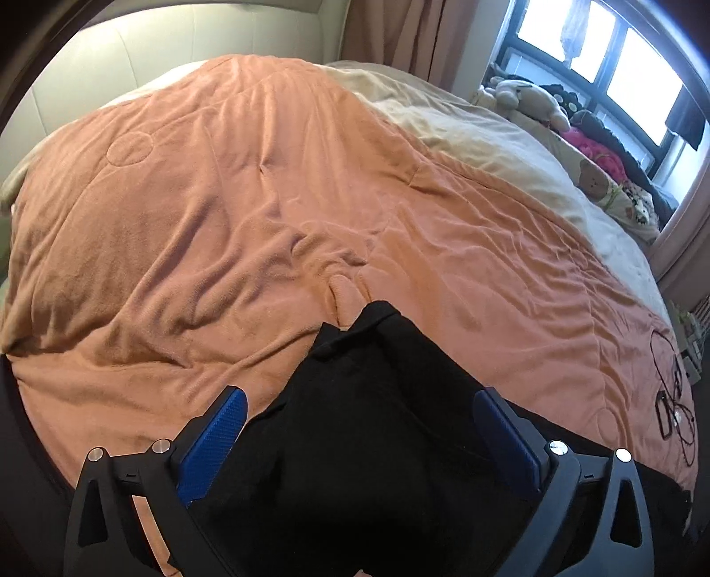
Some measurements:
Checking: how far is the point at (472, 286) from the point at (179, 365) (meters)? 0.321 meters
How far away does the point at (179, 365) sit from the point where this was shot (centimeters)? 19.5 centimeters
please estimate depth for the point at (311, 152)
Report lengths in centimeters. 34.6 centimeters
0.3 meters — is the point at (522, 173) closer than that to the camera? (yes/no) no
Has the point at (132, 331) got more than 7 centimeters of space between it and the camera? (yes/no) yes
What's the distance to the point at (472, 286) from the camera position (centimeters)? 31.0 centimeters
